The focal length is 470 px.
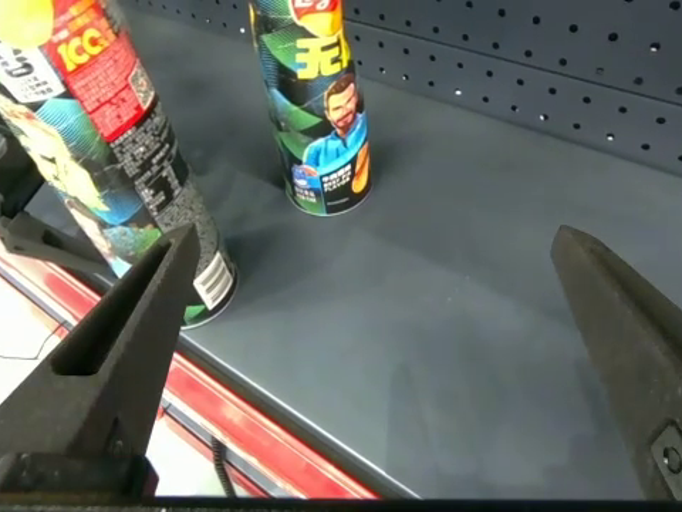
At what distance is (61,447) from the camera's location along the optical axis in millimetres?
65

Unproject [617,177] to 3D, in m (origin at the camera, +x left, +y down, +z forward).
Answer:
(-0.197, -0.056, 0.332)

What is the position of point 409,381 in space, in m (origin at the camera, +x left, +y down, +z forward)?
(-0.036, 0.066, 0.245)

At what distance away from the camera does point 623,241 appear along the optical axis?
295 millimetres

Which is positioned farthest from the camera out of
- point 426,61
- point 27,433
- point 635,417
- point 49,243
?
point 426,61

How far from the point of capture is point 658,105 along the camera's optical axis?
306mm

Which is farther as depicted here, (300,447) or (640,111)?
(640,111)

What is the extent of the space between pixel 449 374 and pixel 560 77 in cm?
22.9

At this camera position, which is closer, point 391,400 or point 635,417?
point 635,417

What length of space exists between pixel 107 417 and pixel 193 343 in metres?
0.202

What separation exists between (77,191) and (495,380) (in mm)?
214

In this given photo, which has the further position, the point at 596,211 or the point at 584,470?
the point at 596,211

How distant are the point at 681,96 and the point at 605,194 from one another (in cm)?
7.2

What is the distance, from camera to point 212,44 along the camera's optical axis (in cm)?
49.1

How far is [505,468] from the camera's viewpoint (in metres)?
0.216

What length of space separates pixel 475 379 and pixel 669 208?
7.49 inches

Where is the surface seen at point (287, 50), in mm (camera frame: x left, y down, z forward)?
(26, -100, 225)

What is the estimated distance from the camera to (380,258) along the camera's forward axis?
297 millimetres

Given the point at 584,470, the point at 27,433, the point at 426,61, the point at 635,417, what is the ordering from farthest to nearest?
the point at 426,61 > the point at 584,470 > the point at 635,417 > the point at 27,433

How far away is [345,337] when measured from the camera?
0.263 metres

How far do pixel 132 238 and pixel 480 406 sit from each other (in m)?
0.186

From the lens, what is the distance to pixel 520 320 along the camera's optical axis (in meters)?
0.264

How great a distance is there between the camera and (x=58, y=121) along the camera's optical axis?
0.527 feet
